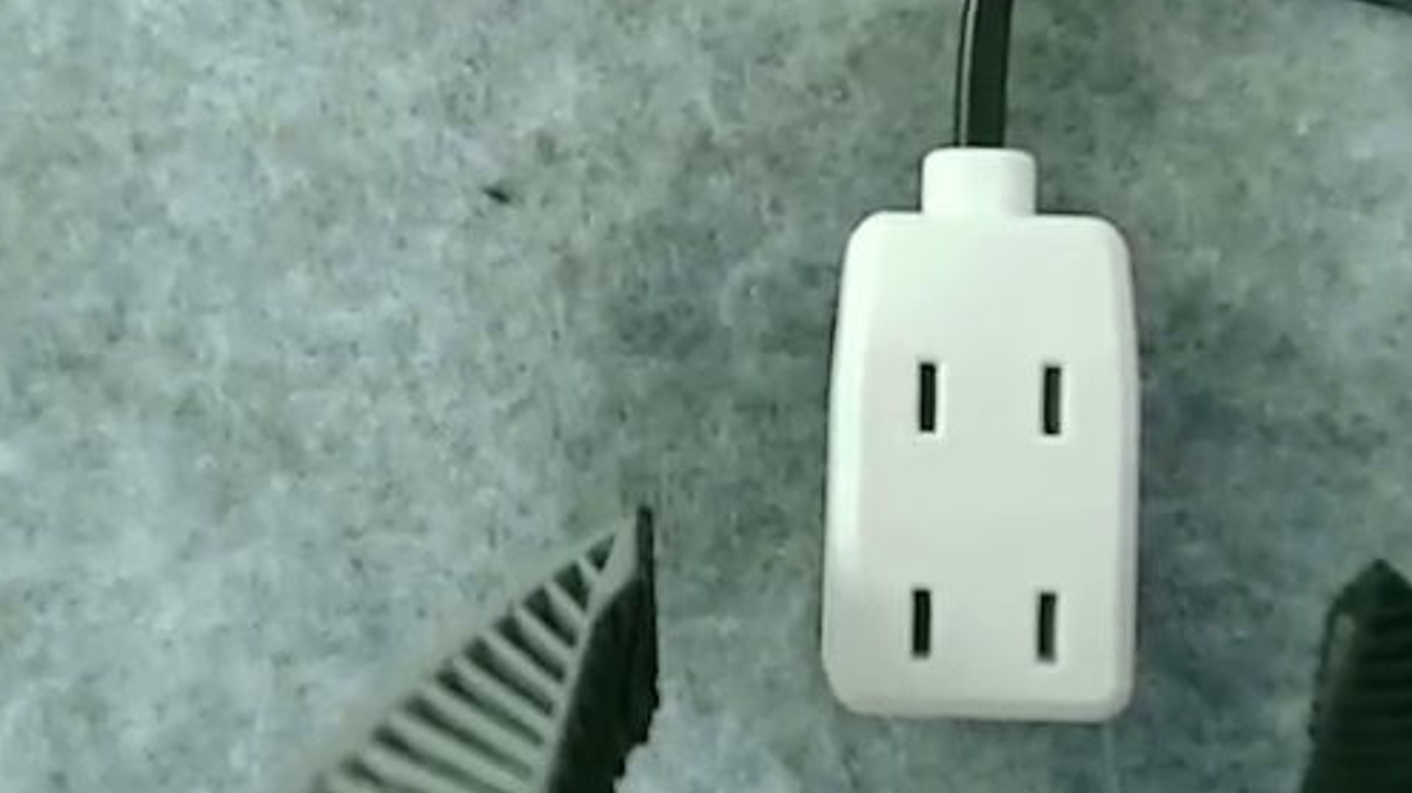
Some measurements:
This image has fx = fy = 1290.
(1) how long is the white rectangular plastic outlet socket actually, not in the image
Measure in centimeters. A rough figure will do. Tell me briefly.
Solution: Looks like 5 cm.
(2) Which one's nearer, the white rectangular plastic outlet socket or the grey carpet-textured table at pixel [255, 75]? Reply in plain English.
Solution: The white rectangular plastic outlet socket, by the look of it.
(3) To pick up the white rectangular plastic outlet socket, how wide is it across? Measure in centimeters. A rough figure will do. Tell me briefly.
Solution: Something like 3 cm.
